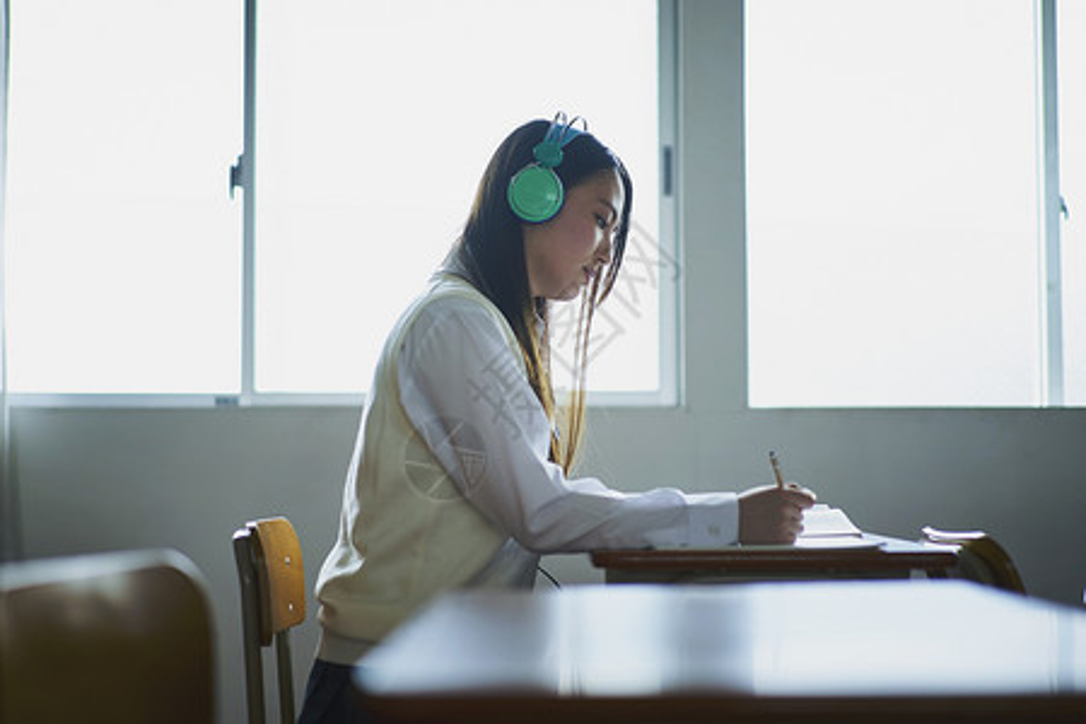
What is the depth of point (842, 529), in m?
1.704
